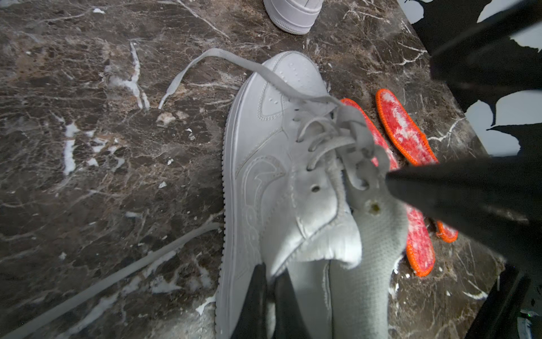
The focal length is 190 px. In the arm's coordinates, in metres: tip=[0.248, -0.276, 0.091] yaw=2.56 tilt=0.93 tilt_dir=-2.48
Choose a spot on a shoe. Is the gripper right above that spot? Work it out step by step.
Shoe: pixel (292, 14)
Going straight down, the gripper lands at: (250, 267)
Offset right in the picture ≈ 0.057 m
Offset up in the picture ≈ 0.283 m
Picture right, in the arm's axes = (cos(yaw), sin(yaw)) = (cos(2.56), sin(2.56)) = (-0.836, 0.549)
Picture up, in the arm's axes = (-sin(yaw), cos(yaw)) = (-0.549, -0.836)
Move = offset right × picture right + offset up × picture up = 0.057 × (-0.836, 0.549) + 0.283 × (-0.549, -0.836) = (-0.203, -0.205) m
Goal = tip + move = (0.248, -0.276) + (-0.203, -0.205) = (0.045, -0.481) m
Length of the move = √((-0.203)² + (-0.205)²) = 0.289 m
Lined up (within 0.02 m)? 0.289 ≥ 0.02, so no
